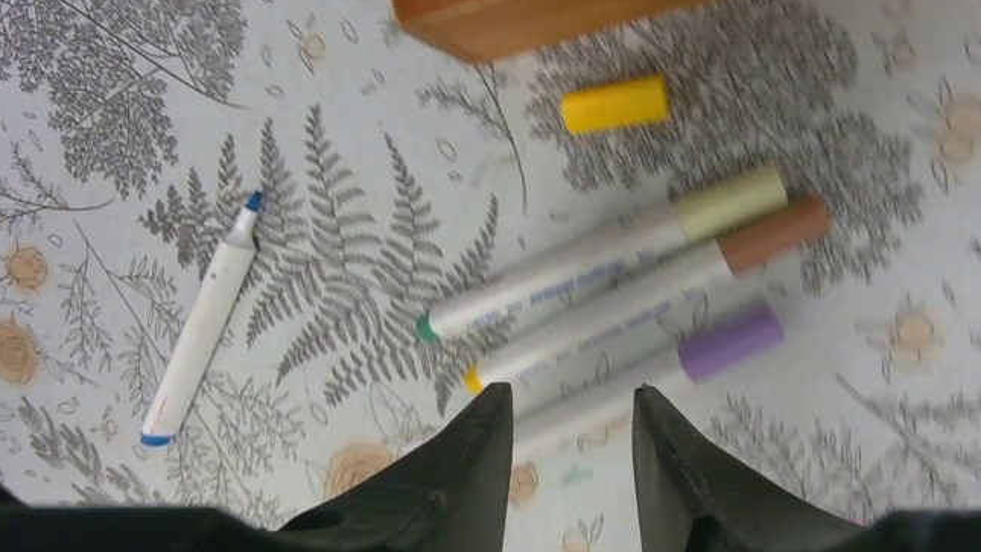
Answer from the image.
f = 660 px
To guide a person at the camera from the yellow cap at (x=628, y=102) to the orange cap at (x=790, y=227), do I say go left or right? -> Right
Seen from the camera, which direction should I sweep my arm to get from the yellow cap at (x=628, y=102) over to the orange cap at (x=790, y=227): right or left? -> Right
